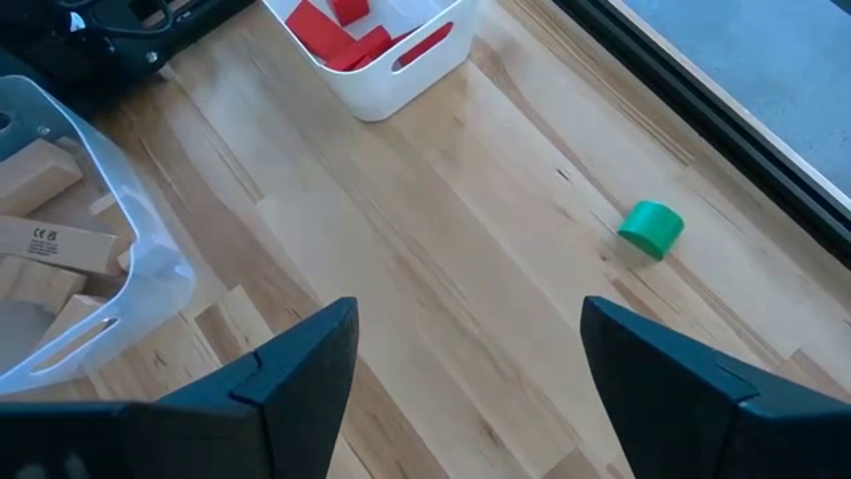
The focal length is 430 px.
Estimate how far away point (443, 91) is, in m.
0.373
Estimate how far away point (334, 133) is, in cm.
36.9
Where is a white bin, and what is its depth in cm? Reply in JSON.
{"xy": [376, 88], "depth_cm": 32.1}
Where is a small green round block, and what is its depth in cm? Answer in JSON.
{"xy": [652, 226], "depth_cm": 31.5}
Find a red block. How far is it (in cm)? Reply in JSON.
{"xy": [321, 33], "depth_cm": 36.0}
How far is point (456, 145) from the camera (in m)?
0.360
